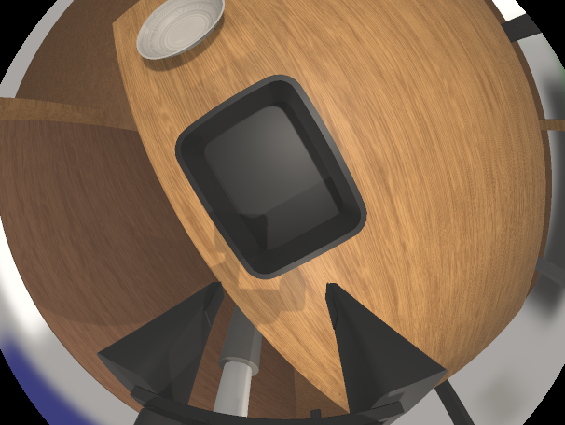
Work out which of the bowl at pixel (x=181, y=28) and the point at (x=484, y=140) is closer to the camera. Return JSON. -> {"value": "bowl at pixel (x=181, y=28)"}
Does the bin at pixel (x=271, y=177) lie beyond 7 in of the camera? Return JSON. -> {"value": true}
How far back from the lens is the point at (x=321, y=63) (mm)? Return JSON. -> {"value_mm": 212}
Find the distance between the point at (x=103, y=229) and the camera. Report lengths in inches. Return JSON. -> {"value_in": 15.9}
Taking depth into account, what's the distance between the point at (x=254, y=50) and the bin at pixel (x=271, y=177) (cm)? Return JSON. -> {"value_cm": 18.8}
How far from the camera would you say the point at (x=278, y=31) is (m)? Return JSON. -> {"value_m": 0.199}
